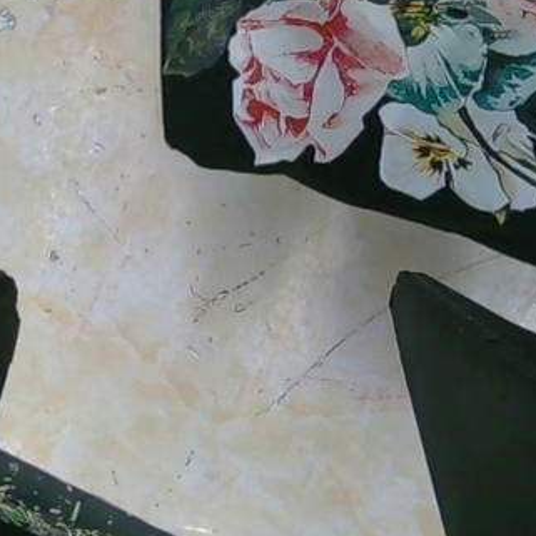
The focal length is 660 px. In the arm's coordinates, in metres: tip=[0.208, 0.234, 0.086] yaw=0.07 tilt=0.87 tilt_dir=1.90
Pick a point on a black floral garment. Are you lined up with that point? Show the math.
Black floral garment: at (465, 10)
Going straight down, the gripper lands at: (277, 246)
Gap right in the image: about 0.057 m
Gap up in the image: about 0.070 m
Image right, in the arm's axes = (cos(yaw), sin(yaw)) = (cos(0.07), sin(0.07)) = (0.998, 0.070)
Image up, in the arm's axes = (-sin(yaw), cos(yaw)) = (-0.070, 0.998)
Move = gap right * image right + gap up * image up = 0.057 * (0.998, 0.070) + 0.070 * (-0.070, 0.998) = (0.052, 0.074) m
Target = tip + move = (0.208, 0.234) + (0.052, 0.074) = (0.260, 0.308) m
Distance to move = sqrt(0.052^2 + 0.074^2) = 0.090 m
Lined up (within 0.02 m)? 0.090 >= 0.02, so no
